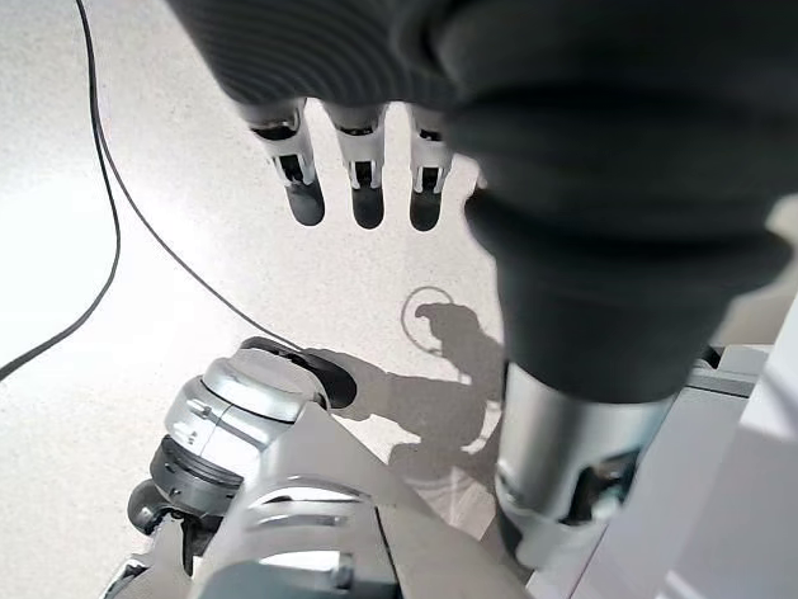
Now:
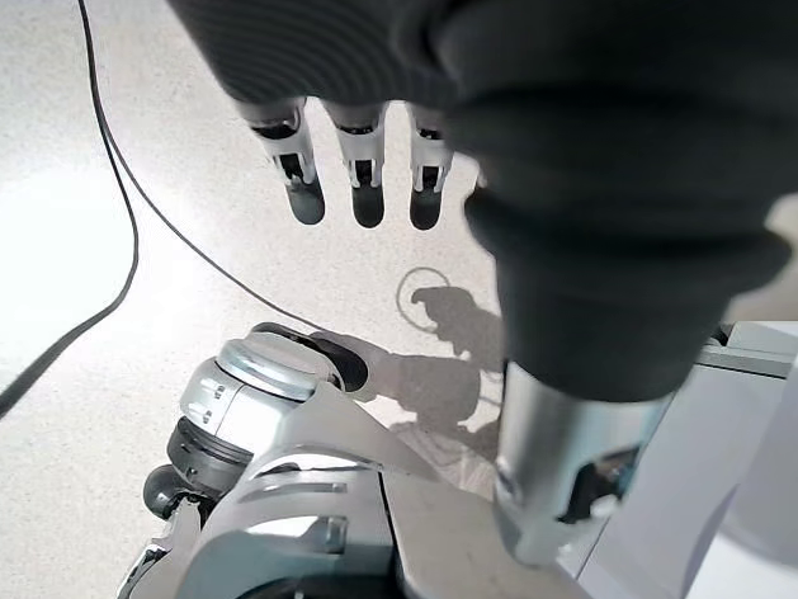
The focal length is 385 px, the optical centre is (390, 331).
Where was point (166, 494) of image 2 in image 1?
[150, 508]
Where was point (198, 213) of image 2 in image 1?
[192, 229]
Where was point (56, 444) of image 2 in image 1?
[41, 456]
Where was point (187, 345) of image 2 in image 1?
[176, 359]
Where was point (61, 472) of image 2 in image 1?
[44, 485]
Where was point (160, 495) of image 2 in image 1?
[144, 509]
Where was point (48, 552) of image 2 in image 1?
[28, 566]
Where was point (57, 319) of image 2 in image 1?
[48, 330]
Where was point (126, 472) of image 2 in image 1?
[110, 487]
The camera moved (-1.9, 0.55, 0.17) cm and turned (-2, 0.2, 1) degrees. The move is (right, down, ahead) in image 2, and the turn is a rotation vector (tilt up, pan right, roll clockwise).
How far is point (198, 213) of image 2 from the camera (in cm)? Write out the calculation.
Match in image 1: (192, 229)
Lens distortion: small
Corrected for the turn = (192, 229) rotated by (2, -0.2, -1) degrees = (186, 218)
Disparity in x = 186 − 198 = -12 px
Pixels from centre = 186 − 390 = -204 px
Depth = (focal length × move right − pixels from centre × move ahead) ÷ disparity = (385 × (-1.9) − (-204) × 0.17) ÷ (-12) = (-731.5 − (-34.68)) ÷ (-12) = -696.82 ÷ (-12) = 58.1 cm
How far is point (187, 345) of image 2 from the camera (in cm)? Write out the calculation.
Match in image 1: (176, 359)
Lens distortion: small
Corrected for the turn = (176, 359) rotated by (2, -0.2, -1) degrees = (175, 349)
Disparity in x = 175 − 187 = -12 px
Pixels from centre = 175 − 390 = -215 px
Depth = (focal length × move right − pixels from centre × move ahead) ÷ disparity = (385 × (-1.9) − (-215) × 0.17) ÷ (-12) = (-731.5 − (-36.55)) ÷ (-12) = -694.95 ÷ (-12) = 57.9 cm
